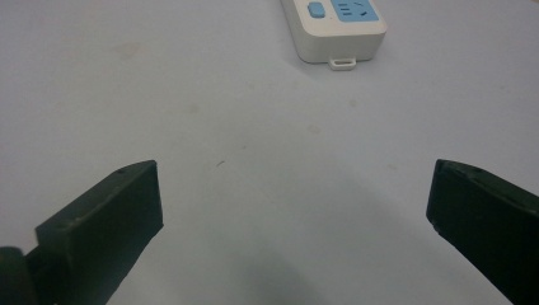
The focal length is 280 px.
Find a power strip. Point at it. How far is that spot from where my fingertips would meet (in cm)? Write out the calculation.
Where the fingertips would meet: pixel (290, 168), depth ~ 11.2 cm
Power strip: pixel (337, 27), depth ~ 21.8 cm
Ahead = object depth - fingertip depth = 21.8 - 11.2 = 10.6 cm
Right of the fingertips ~ 4.5 cm
Down from the fingertips ~ -10.5 cm
Total distance = sqrt(ahead**2 + right**2 + down**2) = sqrt(10.6**2 + 4.5**2 + (-10.5)**2) = 15.6 cm
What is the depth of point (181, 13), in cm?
26.2
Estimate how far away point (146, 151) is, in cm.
18.2
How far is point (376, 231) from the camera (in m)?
0.163
